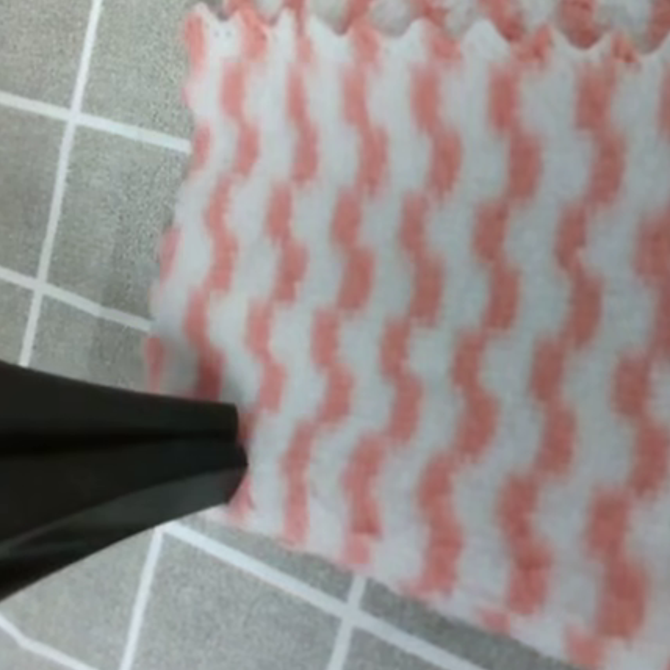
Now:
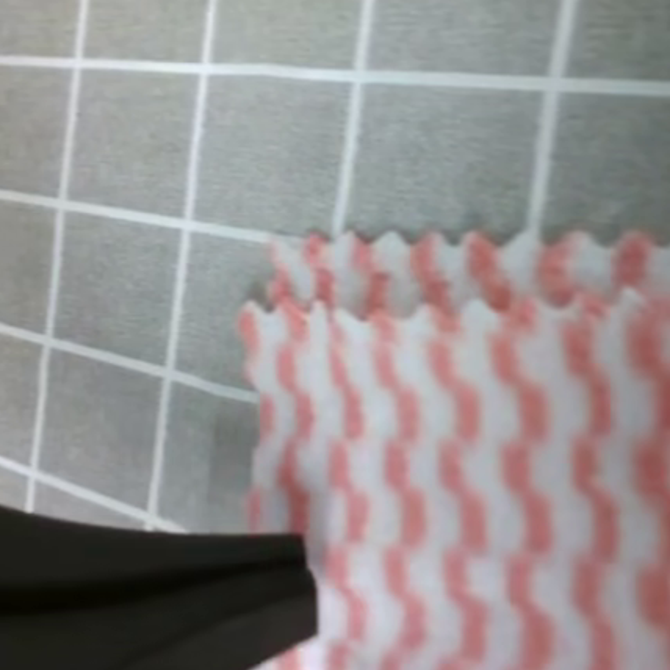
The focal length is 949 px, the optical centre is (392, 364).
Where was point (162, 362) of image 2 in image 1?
[66, 102]
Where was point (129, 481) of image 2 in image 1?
[17, 243]
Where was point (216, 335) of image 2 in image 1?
[137, 69]
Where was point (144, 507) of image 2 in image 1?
[35, 273]
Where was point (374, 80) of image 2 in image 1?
out of view
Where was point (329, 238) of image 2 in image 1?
out of view
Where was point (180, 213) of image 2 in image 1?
out of view
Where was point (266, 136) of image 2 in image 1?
out of view
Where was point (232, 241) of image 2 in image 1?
out of view
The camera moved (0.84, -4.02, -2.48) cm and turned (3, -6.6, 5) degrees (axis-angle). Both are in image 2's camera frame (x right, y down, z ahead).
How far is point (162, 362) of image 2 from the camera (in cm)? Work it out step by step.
Same point in image 1: (66, 102)
Lens distortion: small
Without the rotation = (66, 102) rotated by (-3, 6.6, -5) degrees = (169, 186)
Disparity in y = 186 - 362 = -176 px
Pixels from centre = 186 - 364 = -178 px
Depth = (focal length · move down - pixels from centre · move ahead) / disparity = (949 · (-4.02) - (-178) · (-2.48)) / (-176) = (-3814.98 - 441.44) / (-176) = -4256.42 / (-176) = 24.2 cm
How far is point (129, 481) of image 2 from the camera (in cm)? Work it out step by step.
Same point in image 1: (17, 243)
Lens distortion: small
Without the rotation = (17, 243) rotated by (-3, 6.6, -5) degrees = (133, 324)
Disparity in y = 324 - 481 = -157 px
Pixels from centre = 324 - 364 = -40 px
Depth = (focal length · move down - pixels from centre · move ahead) / disparity = (949 · (-4.02) - (-40) · (-2.48)) / (-157) = (-3814.98 - 99.2) / (-157) = -3914.18 / (-157) = 24.9 cm
